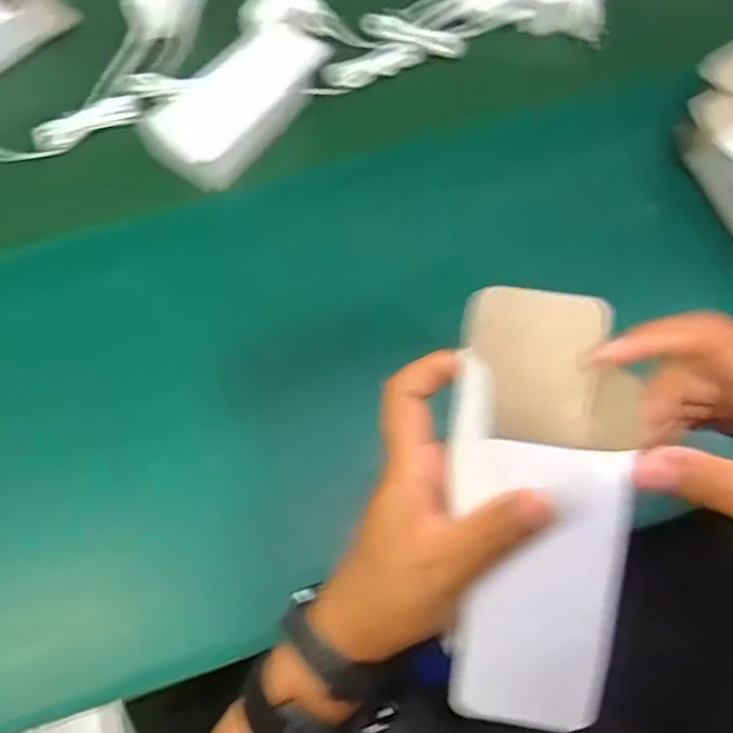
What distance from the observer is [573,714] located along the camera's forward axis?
29.7 cm

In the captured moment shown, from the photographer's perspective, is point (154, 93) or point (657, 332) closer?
point (657, 332)

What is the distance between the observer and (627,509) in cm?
26.8

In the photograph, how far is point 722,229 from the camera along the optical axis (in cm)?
49.6

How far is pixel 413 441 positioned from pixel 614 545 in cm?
9.8

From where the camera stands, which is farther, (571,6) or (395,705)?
(571,6)

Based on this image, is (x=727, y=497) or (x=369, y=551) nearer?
(x=727, y=497)

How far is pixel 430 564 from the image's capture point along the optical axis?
27.6 centimetres

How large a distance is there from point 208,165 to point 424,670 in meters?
0.386

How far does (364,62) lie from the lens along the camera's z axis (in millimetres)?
562

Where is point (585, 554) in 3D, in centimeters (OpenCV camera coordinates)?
(9.4, 8.1, 27.4)

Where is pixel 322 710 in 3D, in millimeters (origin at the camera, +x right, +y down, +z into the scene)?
(-20, 158, 296)

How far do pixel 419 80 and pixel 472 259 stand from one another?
7.11 inches

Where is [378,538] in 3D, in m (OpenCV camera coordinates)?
(0.006, 0.079, 0.295)

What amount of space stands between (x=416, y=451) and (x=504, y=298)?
8.3 cm

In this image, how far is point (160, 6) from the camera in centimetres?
60.1

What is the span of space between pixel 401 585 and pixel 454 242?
432mm

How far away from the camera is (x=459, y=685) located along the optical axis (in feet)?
0.997

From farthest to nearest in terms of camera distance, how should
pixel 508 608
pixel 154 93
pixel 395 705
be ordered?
pixel 154 93
pixel 395 705
pixel 508 608

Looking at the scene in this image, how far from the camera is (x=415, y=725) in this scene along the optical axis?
0.331 meters

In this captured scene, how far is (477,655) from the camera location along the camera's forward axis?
29.9cm

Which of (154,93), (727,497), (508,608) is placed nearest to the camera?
(727,497)
